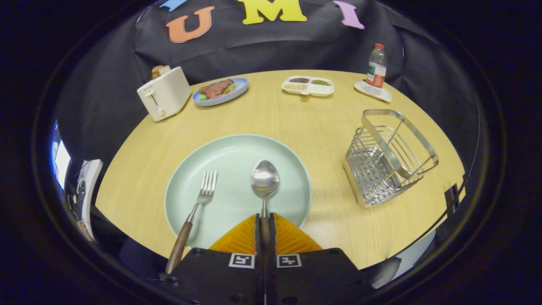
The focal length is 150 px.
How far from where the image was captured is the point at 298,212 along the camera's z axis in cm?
15.3

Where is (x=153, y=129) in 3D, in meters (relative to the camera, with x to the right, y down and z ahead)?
(-0.389, -0.088, 0.363)

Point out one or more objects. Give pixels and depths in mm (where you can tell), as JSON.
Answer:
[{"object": "water bottle", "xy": [376, 69]}, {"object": "white toaster", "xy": [163, 94], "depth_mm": 312}, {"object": "spoon", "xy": [264, 181], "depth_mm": 181}, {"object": "wire cutlery holder", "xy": [386, 161]}, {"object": "white divided tray", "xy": [307, 86], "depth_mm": 390}, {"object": "pale green plate", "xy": [230, 167], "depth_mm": 216}]

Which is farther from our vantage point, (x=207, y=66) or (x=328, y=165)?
(x=207, y=66)

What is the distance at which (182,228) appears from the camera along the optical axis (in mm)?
124

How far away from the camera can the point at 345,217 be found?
0.148 m

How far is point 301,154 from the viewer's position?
22.9 cm

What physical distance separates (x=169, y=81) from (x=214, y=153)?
1.093 feet

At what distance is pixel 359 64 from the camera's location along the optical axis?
0.621 meters

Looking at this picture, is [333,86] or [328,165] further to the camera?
[333,86]

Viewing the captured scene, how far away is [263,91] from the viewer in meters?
0.431

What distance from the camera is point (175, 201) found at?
0.170m

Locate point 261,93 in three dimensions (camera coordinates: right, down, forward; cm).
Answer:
(-2.8, -20.6, 41.5)

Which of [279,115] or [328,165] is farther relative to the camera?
[279,115]

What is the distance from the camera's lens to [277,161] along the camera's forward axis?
211 millimetres

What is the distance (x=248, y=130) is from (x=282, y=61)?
65.6cm

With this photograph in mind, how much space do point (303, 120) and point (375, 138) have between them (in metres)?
0.190

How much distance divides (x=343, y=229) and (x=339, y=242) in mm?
19
